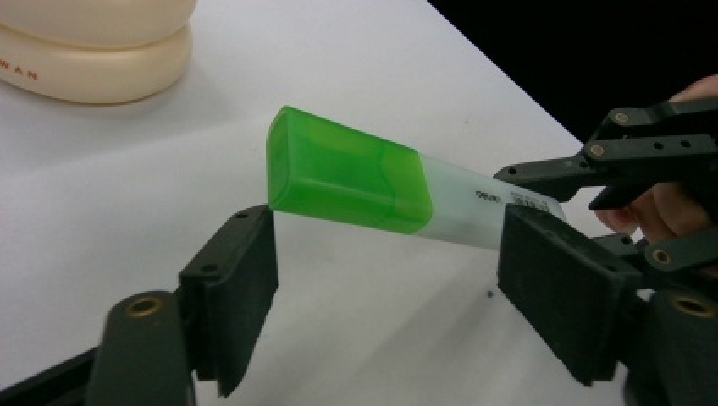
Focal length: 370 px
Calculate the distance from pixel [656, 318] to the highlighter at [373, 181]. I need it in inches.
Just about 2.3 in.

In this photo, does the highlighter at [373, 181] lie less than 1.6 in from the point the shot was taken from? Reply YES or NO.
NO.

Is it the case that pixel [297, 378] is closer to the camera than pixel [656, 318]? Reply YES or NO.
NO.

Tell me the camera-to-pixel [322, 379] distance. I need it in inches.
Approximately 6.3 in.

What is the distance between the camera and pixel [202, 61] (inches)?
It's 9.4 in away.

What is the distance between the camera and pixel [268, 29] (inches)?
Estimated at 11.5 in.

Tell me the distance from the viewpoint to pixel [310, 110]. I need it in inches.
Roughly 10.1 in.

